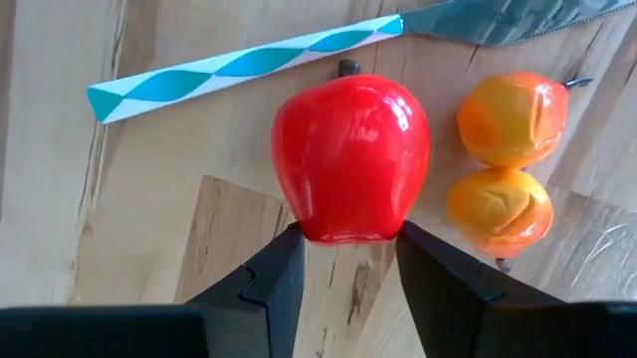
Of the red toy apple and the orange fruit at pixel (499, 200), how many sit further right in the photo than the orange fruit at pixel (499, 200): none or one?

none

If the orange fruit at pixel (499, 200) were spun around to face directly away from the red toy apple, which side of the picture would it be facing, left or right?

right

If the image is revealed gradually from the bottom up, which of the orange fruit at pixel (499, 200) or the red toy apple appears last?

the red toy apple

